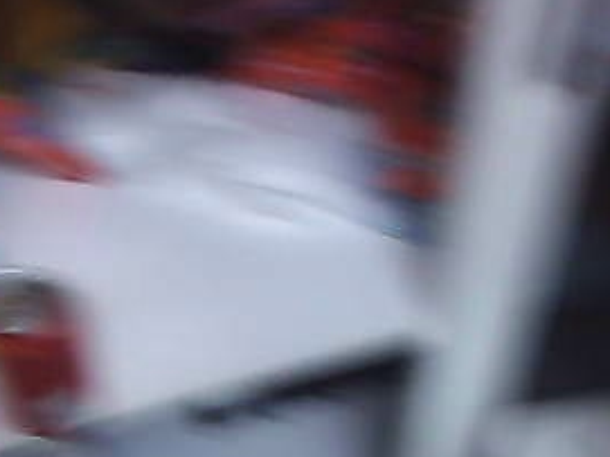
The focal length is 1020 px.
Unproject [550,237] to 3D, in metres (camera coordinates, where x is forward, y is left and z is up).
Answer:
(0.681, -0.160, -0.007)

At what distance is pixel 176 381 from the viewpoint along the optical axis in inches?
28.36

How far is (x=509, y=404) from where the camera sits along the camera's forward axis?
81.9 centimetres

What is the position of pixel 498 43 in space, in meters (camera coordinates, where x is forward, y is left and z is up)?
(0.544, -0.099, 0.095)

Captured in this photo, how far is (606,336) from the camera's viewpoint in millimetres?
795

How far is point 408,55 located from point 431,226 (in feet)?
0.518

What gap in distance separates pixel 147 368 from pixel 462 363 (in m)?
0.229

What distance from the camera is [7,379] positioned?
0.667 meters

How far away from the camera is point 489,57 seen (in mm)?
547

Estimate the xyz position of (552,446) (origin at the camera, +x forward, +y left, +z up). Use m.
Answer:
(0.822, -0.198, -0.175)

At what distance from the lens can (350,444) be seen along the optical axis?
116.1 centimetres

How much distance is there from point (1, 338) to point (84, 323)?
102mm

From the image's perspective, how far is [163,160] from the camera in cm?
87.9

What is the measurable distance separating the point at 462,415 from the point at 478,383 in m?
0.037

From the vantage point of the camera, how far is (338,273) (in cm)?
80.1

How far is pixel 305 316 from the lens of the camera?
0.768 meters

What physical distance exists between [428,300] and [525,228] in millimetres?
139
